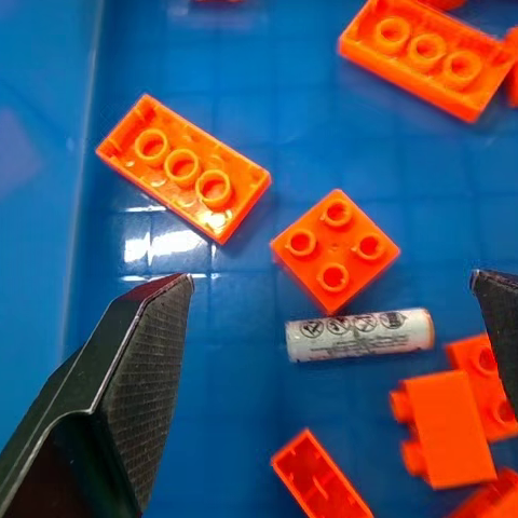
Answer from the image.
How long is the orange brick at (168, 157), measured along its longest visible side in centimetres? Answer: 6.0
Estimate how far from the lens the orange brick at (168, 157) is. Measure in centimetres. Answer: 15.6
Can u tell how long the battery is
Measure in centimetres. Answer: 4.7
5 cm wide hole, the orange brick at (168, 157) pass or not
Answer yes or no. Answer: yes
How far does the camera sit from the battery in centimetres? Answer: 13.7
